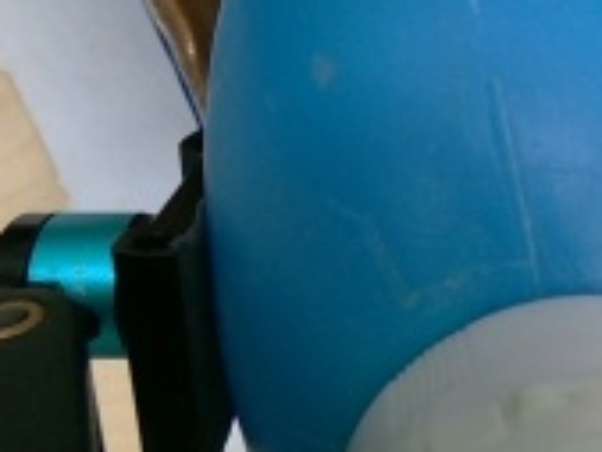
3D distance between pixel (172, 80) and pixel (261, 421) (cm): 30.0
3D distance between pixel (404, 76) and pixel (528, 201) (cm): 1.7
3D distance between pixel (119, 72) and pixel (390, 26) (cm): 30.7
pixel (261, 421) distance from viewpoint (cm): 8.1
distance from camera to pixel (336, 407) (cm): 7.4
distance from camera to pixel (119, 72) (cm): 36.5
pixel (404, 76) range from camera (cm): 7.5
